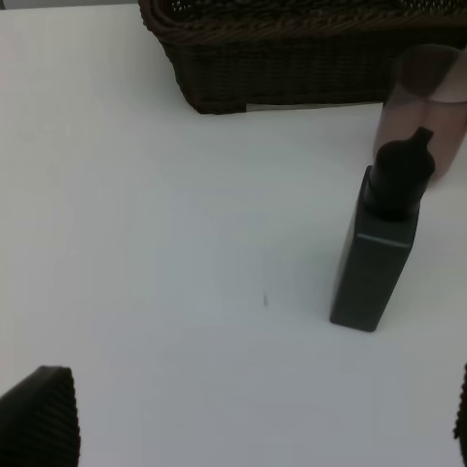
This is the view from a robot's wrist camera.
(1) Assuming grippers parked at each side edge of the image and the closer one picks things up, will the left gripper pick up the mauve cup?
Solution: no
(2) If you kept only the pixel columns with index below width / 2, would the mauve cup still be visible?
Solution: no
